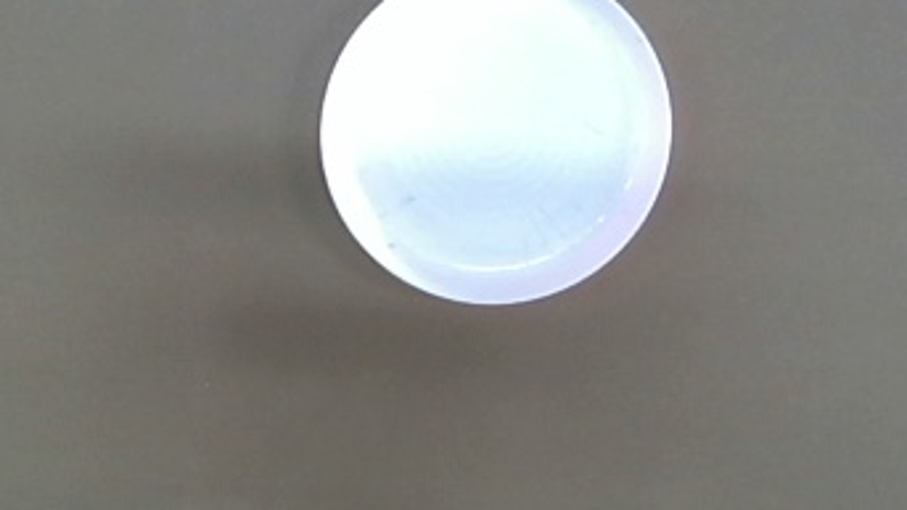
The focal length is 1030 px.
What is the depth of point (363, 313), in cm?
57.5
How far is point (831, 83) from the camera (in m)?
0.548
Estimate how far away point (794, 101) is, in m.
0.550
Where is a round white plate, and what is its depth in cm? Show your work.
Location: (498, 101)
Opposite edges: (321, 130), (670, 130)
Size in pixels = 670 − 321 = 349 px
True size ≈ 18.5 cm
Distance = focal length × true size ÷ size in pixels = 1030 × 18.5 ÷ 349 = 54.6 cm
